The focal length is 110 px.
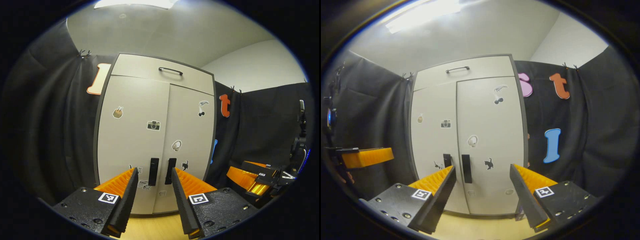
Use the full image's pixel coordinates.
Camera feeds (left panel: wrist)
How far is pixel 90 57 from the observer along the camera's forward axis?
182 mm

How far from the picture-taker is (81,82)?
0.19 m

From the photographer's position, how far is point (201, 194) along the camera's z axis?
62mm

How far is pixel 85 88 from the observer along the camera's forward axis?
8.67 inches

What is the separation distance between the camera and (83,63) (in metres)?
0.17

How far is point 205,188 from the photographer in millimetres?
77

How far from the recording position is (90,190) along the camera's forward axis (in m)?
0.06
